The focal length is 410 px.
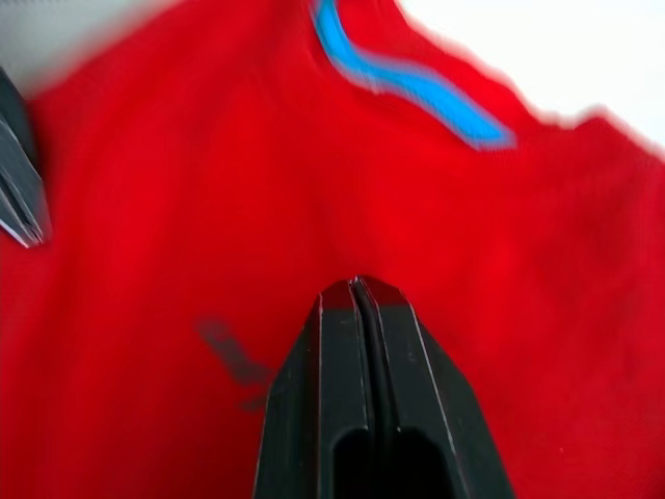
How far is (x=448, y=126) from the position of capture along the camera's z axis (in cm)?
13.6

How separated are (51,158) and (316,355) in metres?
0.10

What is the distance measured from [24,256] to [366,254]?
0.09m

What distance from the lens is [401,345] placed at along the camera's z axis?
2.56 inches

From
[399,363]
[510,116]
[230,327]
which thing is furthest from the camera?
[510,116]

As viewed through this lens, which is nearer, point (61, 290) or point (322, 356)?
point (322, 356)

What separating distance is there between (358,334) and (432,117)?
3.75 inches

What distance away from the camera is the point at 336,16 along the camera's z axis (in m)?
0.15

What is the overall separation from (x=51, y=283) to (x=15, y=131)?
1.86 inches

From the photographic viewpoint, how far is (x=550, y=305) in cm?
10.4

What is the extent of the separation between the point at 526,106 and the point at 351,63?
6.5cm

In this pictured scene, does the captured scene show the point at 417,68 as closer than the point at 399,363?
No

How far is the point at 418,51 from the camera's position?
5.82 inches

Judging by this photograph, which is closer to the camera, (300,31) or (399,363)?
(399,363)

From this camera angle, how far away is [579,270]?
109mm

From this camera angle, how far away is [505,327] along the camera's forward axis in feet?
0.33

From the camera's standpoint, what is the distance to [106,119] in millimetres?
123

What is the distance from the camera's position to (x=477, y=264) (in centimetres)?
10.9

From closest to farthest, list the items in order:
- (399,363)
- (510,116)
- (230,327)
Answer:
(399,363) < (230,327) < (510,116)

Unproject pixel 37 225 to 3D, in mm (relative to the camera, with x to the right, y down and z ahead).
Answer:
(-79, -6, 108)

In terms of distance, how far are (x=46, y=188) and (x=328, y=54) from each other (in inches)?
3.93

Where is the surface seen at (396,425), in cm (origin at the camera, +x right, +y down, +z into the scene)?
(0.9, 2.4, 5.5)

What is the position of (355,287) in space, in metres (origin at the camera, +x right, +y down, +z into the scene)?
(0.005, 0.008, 0.084)
